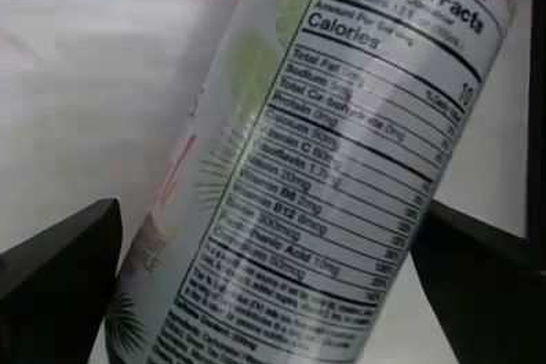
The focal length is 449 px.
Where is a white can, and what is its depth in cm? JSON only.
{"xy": [342, 130], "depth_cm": 7.1}
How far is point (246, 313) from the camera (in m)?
0.072
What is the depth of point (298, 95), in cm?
7.3
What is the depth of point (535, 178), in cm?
15.0
